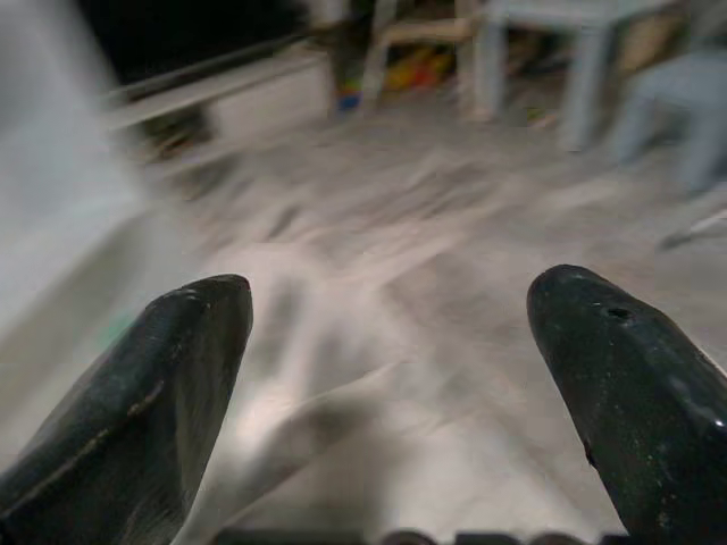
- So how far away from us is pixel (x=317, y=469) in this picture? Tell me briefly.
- 87.3 centimeters, roughly.
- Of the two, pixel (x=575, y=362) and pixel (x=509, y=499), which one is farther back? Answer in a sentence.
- Pixel (x=509, y=499) is further.
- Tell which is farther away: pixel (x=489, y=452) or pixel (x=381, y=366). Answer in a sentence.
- Pixel (x=381, y=366) is farther.
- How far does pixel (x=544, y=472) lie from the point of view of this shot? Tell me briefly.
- 81.9 centimeters.
